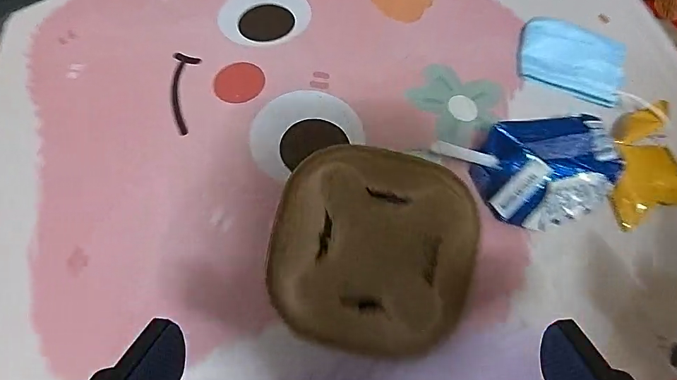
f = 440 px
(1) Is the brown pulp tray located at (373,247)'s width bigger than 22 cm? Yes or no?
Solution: no
